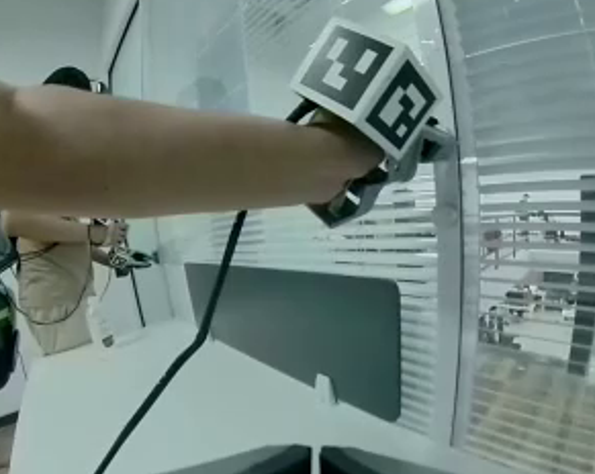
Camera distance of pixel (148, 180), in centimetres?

Roughly 18.9 centimetres from the viewpoint.

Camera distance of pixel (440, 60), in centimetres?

Roughly 33.5 centimetres from the viewpoint.

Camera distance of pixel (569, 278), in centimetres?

Roughly 26.0 centimetres from the viewpoint.

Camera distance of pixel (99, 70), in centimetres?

Roughly 213.0 centimetres from the viewpoint.

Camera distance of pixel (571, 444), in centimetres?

Roughly 23.7 centimetres from the viewpoint.

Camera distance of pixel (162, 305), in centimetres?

Roughly 141.8 centimetres from the viewpoint.

